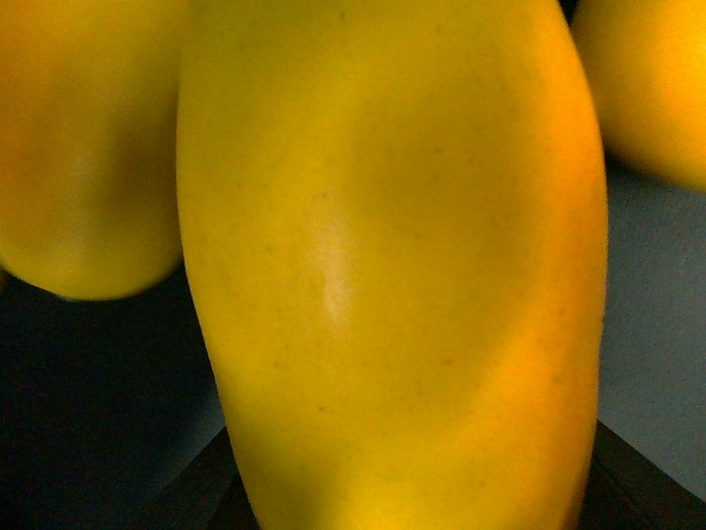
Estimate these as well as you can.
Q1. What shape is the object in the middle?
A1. Long and rounded

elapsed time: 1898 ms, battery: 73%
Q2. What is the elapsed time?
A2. The elapsed time is 1898 ms.

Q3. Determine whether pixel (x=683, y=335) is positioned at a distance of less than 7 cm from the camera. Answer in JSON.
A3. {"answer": false}

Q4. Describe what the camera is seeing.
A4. A smooth, yellow-orange object that looks like a fruit fills the middle of the view, very close to the camera. Parts of two similar objects show at the upper left and upper right. The background is dark on the left and grey on the right.

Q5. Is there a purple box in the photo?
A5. No, there is no purple box in view.

